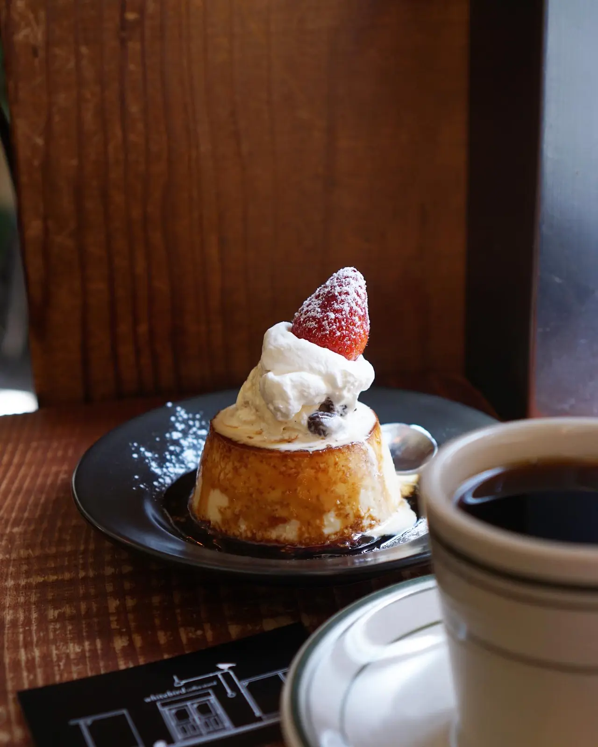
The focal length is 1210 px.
Give me the longest visible dimension of the custard pudding dessert. -> Approximately 4.1 in.
If you measured straight from the whipped cream swirl located at (x=299, y=397) to the custard pudding dessert located at (x=305, y=435) with a ruler, what would you get? -> Approximately 0.6 in.
Estimate the camera's range to the halved strawberry. -> Approximately 17.4 in.
Does the custard pudding dessert surpass 4 in in width? Return a boolean. -> False
Do you know how wide the whipped cream swirl is? -> Approximately 2.2 in.
Hey, how wide's the halved strawberry? -> Approximately 1.0 in.
Could you tell me how far apart the halved strawberry located at (x=336, y=314) and the metal spoon located at (x=409, y=446) really are? -> Approximately 3.0 in.
